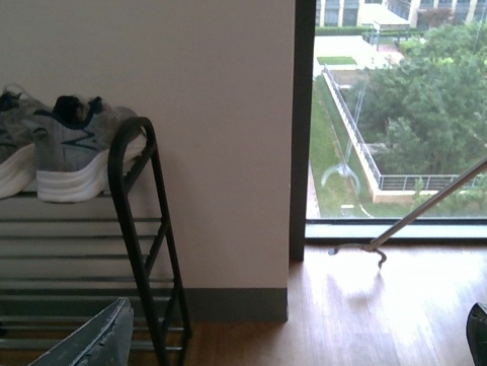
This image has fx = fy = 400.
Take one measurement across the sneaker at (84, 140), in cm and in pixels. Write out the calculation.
Actual size ≈ 14.0 cm
Edge pixels: (84, 102), (84, 200)
Size in the image = 200 - 102 = 98 px
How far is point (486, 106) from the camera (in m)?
1.066
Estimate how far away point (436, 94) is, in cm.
105.2
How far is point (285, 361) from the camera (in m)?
0.895
